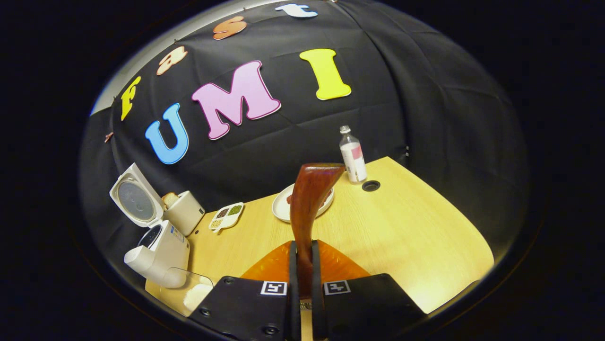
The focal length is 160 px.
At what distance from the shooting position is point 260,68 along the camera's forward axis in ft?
1.54

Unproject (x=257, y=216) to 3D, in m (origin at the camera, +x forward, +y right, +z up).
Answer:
(0.477, -0.155, -0.165)

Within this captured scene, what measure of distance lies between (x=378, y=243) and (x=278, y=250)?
210 mm

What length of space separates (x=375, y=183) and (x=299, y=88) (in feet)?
1.62

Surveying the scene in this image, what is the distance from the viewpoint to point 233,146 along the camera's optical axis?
0.61 meters

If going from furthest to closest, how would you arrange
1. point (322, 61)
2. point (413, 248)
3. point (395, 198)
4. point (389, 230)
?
1. point (322, 61)
2. point (395, 198)
3. point (389, 230)
4. point (413, 248)

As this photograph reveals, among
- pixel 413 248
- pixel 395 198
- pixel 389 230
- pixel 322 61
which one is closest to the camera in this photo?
pixel 413 248

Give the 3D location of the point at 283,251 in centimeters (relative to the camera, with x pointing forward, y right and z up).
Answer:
(11.2, -1.7, -7.5)

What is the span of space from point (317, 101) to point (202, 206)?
88.5cm

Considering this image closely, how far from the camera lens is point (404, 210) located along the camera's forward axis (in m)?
0.27

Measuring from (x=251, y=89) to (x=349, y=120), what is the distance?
1.447 feet

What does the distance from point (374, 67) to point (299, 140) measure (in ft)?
1.82

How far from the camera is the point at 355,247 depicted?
9.61 inches

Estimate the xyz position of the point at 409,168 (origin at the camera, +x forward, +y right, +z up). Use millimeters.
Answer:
(671, 569, 29)

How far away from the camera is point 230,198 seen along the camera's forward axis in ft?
2.37

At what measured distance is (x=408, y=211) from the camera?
25.7 centimetres

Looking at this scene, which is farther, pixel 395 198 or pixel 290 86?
pixel 290 86

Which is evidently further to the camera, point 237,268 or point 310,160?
point 310,160

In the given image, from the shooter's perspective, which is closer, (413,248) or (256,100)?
(413,248)

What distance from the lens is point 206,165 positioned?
63.6 cm

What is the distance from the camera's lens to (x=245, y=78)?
0.48m

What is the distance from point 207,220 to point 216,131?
0.47 m

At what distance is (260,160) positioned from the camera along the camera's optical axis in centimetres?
64.4
